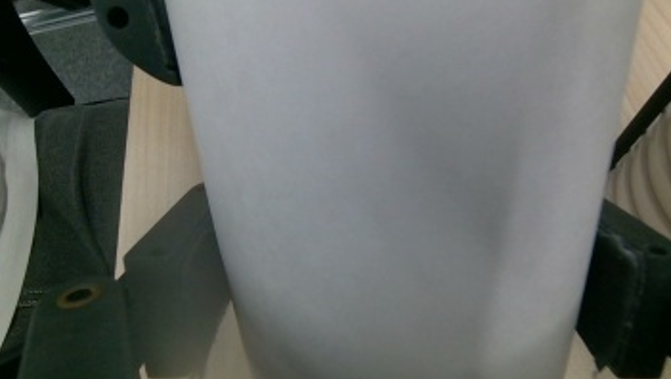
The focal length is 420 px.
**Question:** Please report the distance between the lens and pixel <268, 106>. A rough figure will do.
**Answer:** approx. 5 cm

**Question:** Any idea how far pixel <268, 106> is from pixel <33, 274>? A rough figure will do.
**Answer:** approx. 35 cm

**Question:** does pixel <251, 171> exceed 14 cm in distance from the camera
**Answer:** nope

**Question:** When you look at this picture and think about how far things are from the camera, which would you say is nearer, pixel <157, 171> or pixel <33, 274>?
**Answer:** pixel <157, 171>

